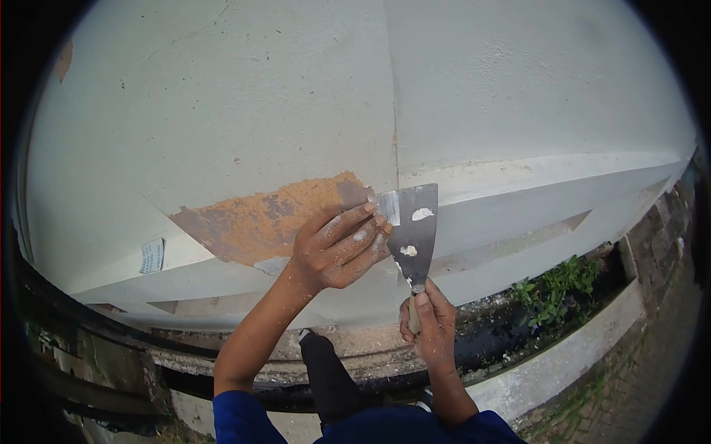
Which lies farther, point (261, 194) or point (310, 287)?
point (310, 287)

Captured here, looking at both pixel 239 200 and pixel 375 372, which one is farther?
pixel 375 372

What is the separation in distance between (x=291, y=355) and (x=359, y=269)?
46.20 inches

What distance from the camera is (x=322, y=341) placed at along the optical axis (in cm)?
72.4

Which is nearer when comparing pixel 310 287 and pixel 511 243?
pixel 310 287

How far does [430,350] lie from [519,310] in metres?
1.92

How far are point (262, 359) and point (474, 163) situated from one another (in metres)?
0.42

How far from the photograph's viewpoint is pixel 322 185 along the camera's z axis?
0.680 feet

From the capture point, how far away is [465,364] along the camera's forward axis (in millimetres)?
1436

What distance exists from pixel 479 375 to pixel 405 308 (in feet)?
4.78

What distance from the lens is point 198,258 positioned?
0.29m

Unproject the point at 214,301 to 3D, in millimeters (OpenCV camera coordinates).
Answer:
(-625, 297, 786)

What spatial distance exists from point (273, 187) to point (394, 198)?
0.12m

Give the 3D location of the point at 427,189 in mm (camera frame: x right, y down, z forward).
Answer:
(67, -43, 224)

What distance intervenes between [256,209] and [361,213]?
0.359 feet

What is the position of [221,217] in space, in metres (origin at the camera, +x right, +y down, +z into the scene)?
(-0.155, -0.015, 0.218)

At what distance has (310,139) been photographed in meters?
0.16

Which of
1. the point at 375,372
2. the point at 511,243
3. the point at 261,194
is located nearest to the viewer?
the point at 261,194

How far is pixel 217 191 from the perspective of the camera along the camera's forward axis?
0.611 ft

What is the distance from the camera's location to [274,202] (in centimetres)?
21.5

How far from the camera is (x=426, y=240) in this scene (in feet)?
0.79

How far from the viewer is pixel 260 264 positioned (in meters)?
0.34

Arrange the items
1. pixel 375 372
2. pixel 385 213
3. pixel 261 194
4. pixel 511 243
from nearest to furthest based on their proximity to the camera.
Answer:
1. pixel 261 194
2. pixel 385 213
3. pixel 511 243
4. pixel 375 372
